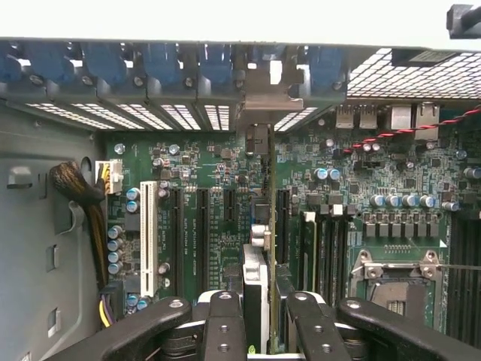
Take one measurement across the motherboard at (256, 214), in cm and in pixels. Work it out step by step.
Real span ≈ 27.6 cm
Edge pixels: (107, 207), (452, 225)
Apparent span = √((452 - 107)² + (225 - 207)²) = 345 px
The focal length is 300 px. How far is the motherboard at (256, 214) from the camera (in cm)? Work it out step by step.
Distance = focal length × real span / apparent span = 300 × 27.6 / 345 = 24.0 cm
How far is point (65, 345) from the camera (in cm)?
18.4
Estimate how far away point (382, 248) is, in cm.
23.7
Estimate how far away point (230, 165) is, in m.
0.23
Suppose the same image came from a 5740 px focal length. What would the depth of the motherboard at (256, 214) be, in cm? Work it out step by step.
Distance = focal length × real span / apparent span = 5740 × 27.6 / 345 = 459.2 cm
